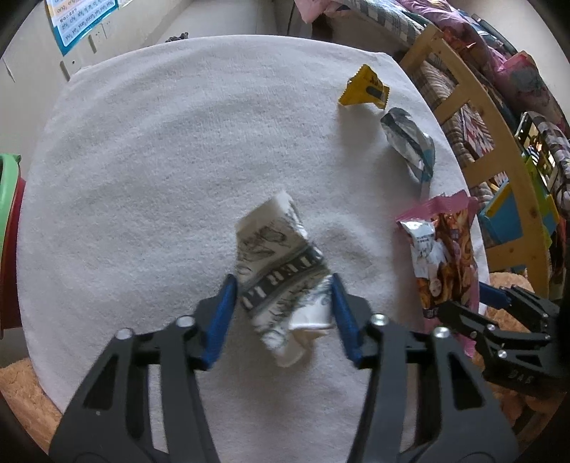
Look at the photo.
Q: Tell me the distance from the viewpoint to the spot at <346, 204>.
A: Roughly 16.5 cm.
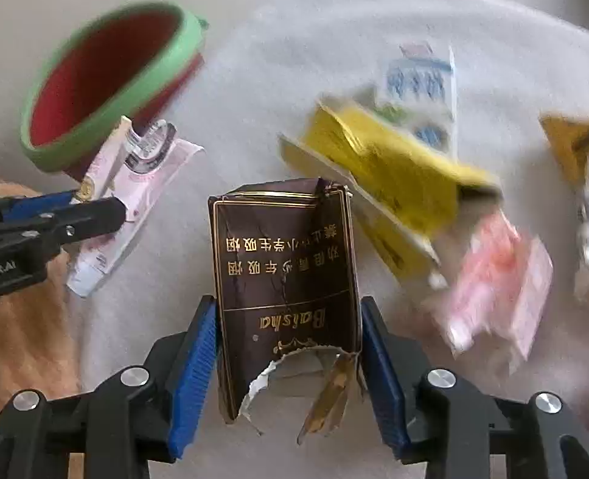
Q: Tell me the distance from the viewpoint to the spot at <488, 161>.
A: Roughly 22.2 cm.
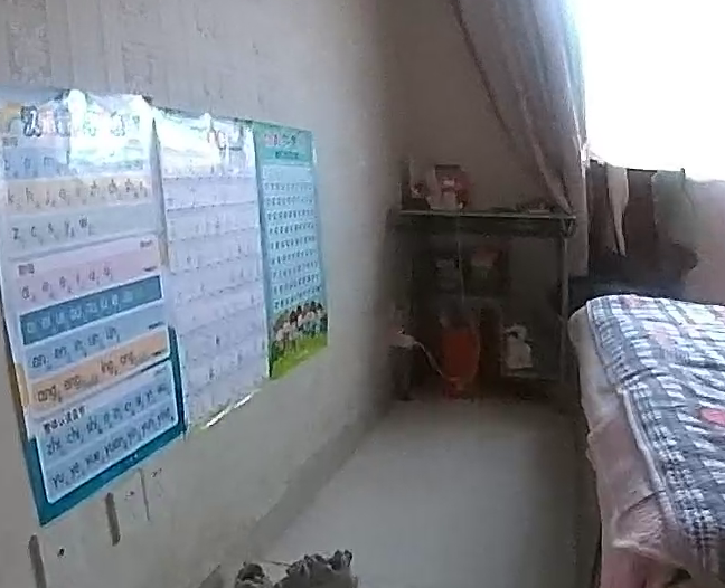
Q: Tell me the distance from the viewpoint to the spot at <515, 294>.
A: Roughly 281.8 cm.
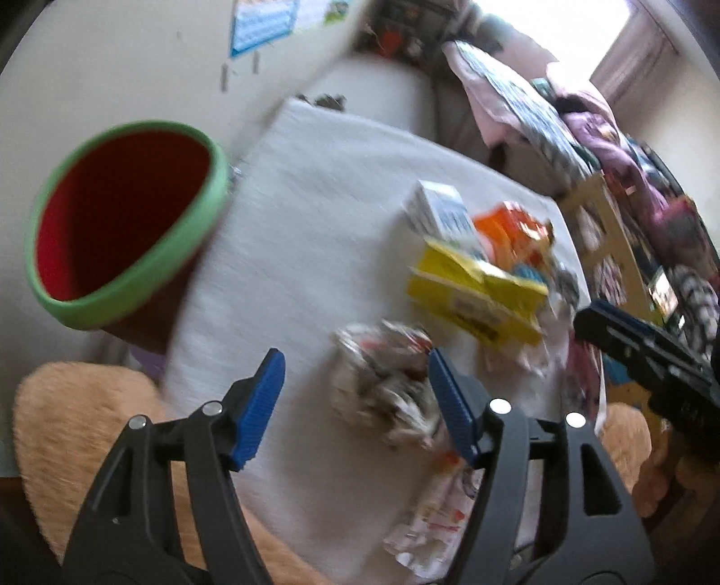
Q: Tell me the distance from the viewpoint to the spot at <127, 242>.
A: Roughly 29.9 cm.
